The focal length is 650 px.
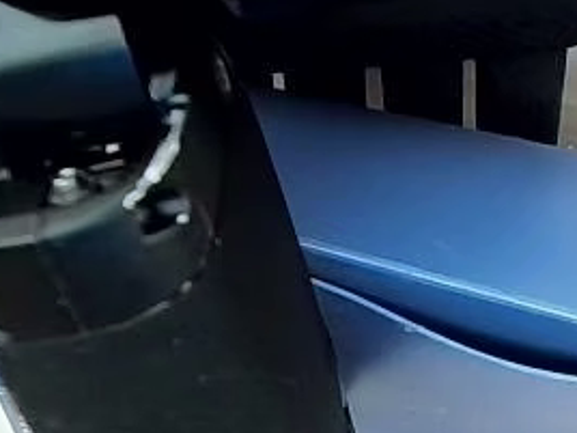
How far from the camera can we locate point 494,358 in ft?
0.290

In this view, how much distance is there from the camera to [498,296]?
0.280ft

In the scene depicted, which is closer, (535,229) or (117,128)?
(117,128)

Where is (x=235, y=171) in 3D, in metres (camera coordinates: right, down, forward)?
(-0.005, -0.004, 0.063)

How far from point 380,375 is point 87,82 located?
6.1 centimetres

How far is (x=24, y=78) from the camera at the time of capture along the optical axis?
5.7 centimetres

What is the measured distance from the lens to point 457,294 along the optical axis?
0.282 ft

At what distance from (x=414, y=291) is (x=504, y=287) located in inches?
0.49

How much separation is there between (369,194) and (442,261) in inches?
0.59

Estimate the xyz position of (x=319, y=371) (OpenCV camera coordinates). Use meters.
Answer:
(0.004, 0.018, 0.076)

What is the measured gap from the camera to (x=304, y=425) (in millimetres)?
76

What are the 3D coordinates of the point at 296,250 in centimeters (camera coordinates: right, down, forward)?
(0.1, 0.4, 7.2)

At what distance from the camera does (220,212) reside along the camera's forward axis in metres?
0.061

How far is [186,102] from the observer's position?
0.193 ft

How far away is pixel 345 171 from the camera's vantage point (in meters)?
0.098

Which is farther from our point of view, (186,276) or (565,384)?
(565,384)

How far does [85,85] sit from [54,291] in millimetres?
18

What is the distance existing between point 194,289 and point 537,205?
61mm

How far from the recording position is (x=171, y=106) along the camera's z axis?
0.059 metres

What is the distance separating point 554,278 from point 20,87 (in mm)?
70
